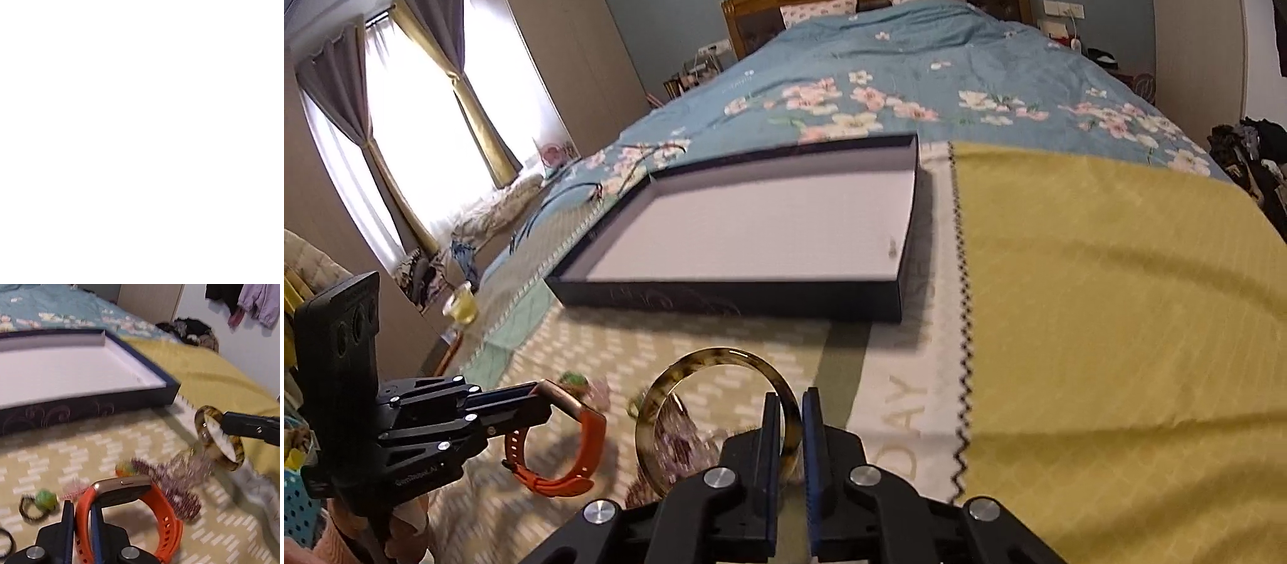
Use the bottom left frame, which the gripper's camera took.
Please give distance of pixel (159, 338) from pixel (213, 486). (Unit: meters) 0.780 m.
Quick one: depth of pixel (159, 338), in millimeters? 884 mm.
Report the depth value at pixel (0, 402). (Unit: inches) 7.9 in.
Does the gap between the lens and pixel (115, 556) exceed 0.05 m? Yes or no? Yes.
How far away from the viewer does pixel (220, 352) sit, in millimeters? 1754 mm.
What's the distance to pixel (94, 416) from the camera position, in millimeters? 227 mm.
